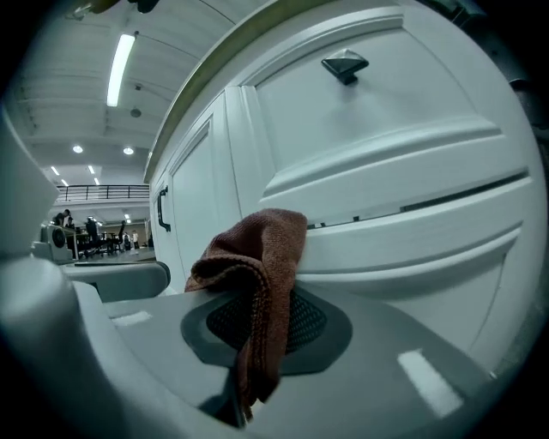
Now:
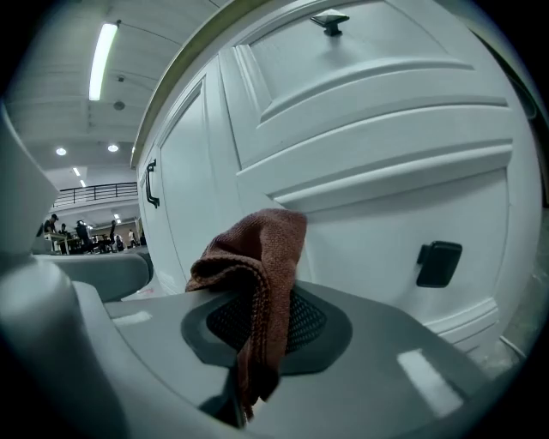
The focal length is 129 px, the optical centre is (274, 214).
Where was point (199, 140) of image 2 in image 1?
[207, 187]
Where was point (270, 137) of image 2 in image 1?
hidden
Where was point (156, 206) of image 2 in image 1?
[167, 230]
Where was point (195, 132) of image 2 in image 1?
[203, 176]
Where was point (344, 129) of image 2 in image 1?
[341, 228]
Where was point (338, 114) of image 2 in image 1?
[338, 206]
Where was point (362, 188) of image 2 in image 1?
[348, 281]
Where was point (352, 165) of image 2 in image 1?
[343, 263]
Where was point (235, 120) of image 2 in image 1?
[240, 182]
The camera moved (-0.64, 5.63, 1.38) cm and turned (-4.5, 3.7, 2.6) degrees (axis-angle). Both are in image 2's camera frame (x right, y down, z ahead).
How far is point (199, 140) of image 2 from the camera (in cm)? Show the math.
In image 1: (207, 187)
Lens distortion: too large to triangulate
Depth ≈ 15.4 cm
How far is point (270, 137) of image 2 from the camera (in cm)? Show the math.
In image 1: hidden, so can't triangulate
Depth ≈ 10.0 cm
